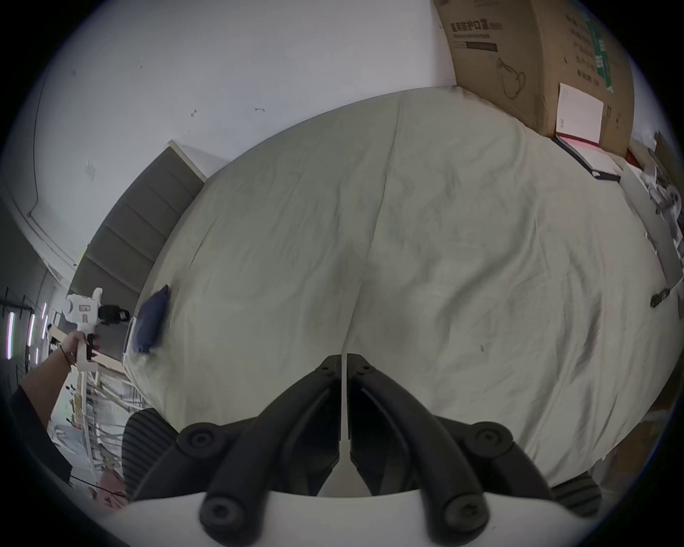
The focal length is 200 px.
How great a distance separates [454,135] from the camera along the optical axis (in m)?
0.317

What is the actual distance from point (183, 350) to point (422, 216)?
471 mm

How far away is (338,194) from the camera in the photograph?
1.083ft

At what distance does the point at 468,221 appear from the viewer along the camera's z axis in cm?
21.5

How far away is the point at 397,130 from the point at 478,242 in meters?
0.369

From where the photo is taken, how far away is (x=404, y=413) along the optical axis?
57 mm

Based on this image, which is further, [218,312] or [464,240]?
[218,312]

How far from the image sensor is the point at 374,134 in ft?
1.371

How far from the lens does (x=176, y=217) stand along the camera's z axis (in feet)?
2.703

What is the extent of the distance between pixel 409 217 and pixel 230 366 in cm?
32.0

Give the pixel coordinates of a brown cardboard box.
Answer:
(517,55)

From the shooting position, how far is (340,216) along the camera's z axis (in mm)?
299

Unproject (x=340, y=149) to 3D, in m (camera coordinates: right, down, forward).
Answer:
(-0.005, -0.299, 0.429)

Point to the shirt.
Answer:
[150,321]

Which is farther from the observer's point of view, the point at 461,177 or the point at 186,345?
the point at 186,345

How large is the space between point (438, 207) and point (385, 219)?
75 millimetres

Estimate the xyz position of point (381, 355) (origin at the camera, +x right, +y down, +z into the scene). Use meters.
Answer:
(0.038, 0.079, 0.184)

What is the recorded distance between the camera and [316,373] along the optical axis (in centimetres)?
8.8
